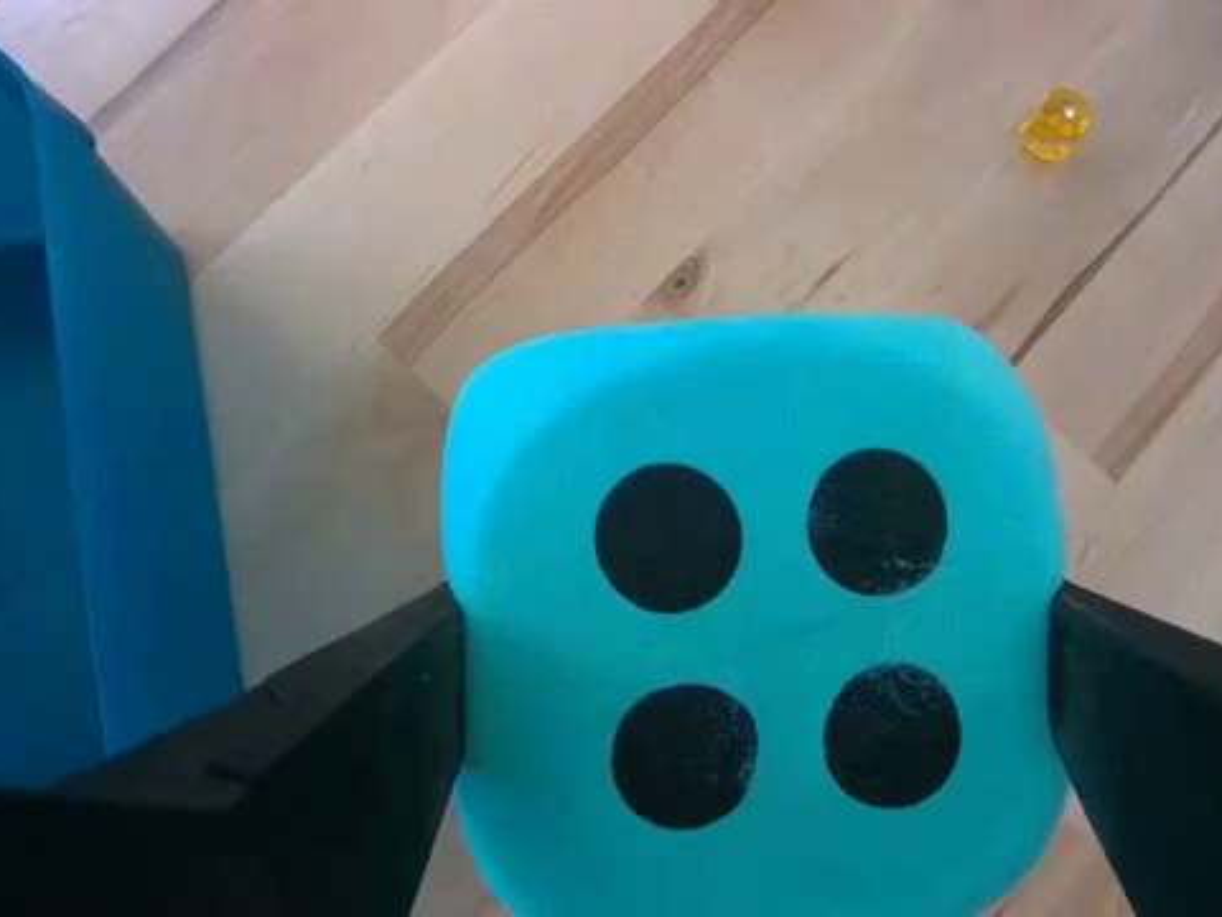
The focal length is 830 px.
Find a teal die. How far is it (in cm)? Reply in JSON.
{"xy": [754, 518], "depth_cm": 9.7}
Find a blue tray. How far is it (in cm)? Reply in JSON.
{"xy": [47, 589], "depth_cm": 20.1}
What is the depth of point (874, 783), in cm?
9.7
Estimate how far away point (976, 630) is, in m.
0.098
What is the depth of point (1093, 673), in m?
0.091
